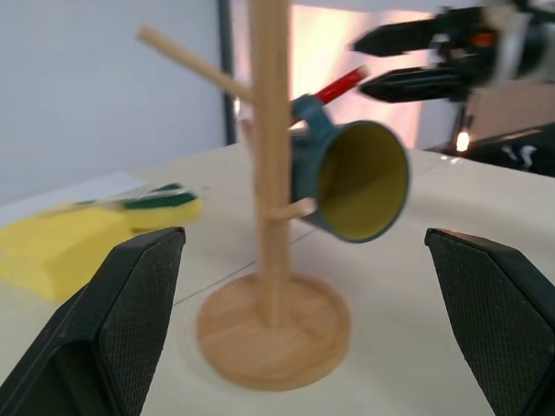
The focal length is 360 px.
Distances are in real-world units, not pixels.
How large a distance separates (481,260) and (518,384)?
0.025 m

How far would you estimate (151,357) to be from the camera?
0.245ft

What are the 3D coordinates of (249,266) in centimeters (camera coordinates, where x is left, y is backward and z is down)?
(3.0, -38.1, 6.2)

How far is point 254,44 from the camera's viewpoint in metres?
0.197

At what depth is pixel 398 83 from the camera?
0.924ft

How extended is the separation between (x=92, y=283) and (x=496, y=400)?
0.266ft

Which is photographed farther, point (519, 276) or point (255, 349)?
point (255, 349)

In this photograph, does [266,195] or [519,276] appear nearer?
[519,276]

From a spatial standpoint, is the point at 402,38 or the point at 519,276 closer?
the point at 519,276

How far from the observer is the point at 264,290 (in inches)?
11.00

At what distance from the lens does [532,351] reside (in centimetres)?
6.1

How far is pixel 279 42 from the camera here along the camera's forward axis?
0.197 m

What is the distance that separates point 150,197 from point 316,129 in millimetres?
309

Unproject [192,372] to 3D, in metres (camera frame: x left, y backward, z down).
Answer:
(0.063, -0.262, 0.121)

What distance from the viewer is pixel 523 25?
0.866 feet

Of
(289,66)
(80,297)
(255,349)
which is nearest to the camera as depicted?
(80,297)

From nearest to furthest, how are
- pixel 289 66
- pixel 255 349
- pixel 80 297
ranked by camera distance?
pixel 80 297 → pixel 289 66 → pixel 255 349

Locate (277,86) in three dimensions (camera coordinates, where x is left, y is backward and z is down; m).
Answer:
(0.000, -0.206, -0.069)

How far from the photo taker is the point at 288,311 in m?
0.295

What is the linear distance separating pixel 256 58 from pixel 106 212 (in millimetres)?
286

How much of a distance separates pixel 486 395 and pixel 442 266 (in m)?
0.031

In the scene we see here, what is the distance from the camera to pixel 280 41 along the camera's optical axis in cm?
19.7
